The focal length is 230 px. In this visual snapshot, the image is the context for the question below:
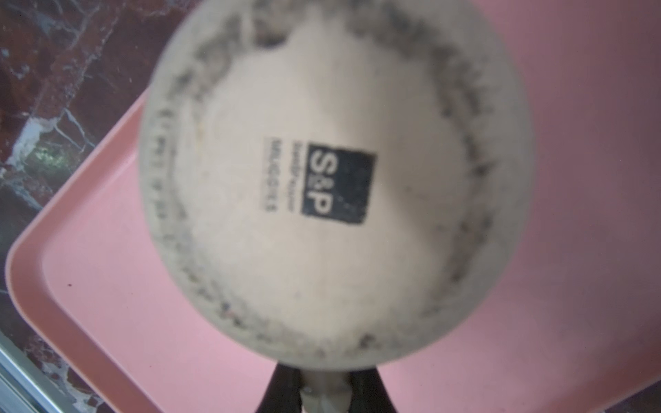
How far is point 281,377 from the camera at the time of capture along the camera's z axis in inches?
2.68

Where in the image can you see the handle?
(324, 400)

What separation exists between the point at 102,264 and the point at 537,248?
249 millimetres

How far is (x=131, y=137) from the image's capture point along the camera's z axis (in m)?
0.122

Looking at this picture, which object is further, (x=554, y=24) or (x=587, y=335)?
(x=587, y=335)

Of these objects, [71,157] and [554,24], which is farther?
[71,157]

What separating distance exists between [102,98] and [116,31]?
34mm

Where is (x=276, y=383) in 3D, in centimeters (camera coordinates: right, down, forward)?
(-1.3, 4.7, 6.6)

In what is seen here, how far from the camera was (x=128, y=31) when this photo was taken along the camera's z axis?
122mm

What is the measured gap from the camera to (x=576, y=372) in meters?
0.132

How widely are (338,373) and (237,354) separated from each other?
0.339 feet

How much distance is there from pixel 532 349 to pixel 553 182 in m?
0.089

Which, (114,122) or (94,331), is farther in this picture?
(94,331)

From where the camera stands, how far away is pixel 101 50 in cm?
12.4

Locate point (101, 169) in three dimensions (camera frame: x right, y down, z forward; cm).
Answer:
(-11.9, -2.0, 12.6)

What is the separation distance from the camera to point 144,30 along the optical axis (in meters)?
0.121

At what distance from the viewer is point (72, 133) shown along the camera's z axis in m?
0.133

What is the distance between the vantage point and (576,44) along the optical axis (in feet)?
0.345
